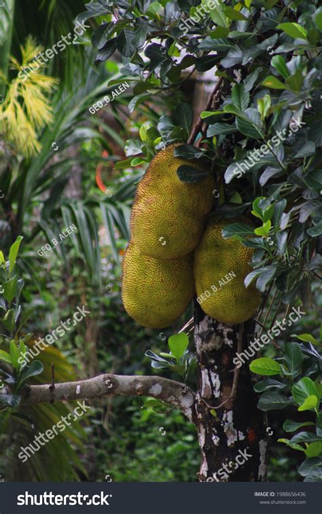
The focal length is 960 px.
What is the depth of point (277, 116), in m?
2.94
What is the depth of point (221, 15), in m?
3.03
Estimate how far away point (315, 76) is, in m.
2.66
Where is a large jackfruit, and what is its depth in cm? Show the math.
Location: (170, 207)
Endpoints: (160, 257), (179, 143)
Apparent size = sqrt((179 - 160)^2 + (257 - 143)^2) = 116 px
True size ≈ 40.8 cm
Distance from the camera = focal length * true size / apparent size = 960 * 40.8 / 116 = 337.7 cm
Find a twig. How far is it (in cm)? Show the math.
Location: (207, 107)
Endpoints: (189, 144), (222, 77)
Apparent size = sqrt((222 - 189)^2 + (144 - 77)^2) = 75 px
True size ≈ 26.5 cm
Distance from the camera = focal length * true size / apparent size = 960 * 26.5 / 75 = 339.2 cm
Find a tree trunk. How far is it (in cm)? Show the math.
Location: (236, 414)
Endpoints: (196, 304), (237, 481)
Apparent size = sqrt((237 - 196)^2 + (481 - 304)^2) = 182 px
True size ≈ 64.5 cm
Distance from the camera = focal length * true size / apparent size = 960 * 64.5 / 182 = 340.2 cm
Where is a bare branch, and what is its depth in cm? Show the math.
Location: (113, 388)
Endpoints: (0, 391), (194, 394)
Apparent size = sqrt((194 - 0)^2 + (394 - 391)^2) = 194 px
True size ≈ 71.2 cm
Distance from the camera = focal length * true size / apparent size = 960 * 71.2 / 194 = 352.3 cm
